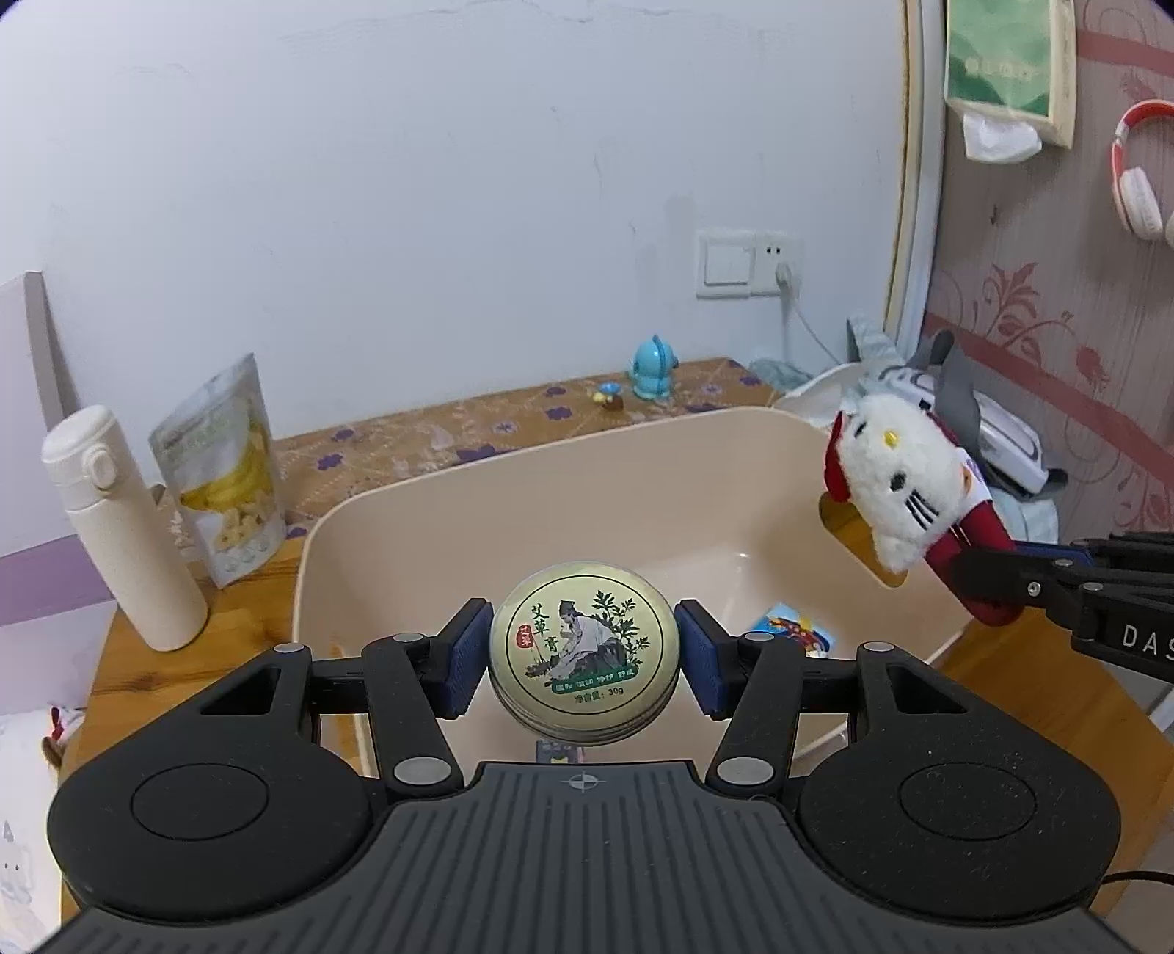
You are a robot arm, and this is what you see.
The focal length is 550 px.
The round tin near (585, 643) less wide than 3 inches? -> Yep
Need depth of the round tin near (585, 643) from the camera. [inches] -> Somewhere near 5.1 inches.
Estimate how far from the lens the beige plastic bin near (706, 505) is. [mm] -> It's 367 millimeters away.
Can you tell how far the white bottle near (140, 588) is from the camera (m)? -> The depth is 0.280 meters.
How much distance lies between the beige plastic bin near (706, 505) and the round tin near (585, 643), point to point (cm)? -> The distance is about 25.2 centimeters.
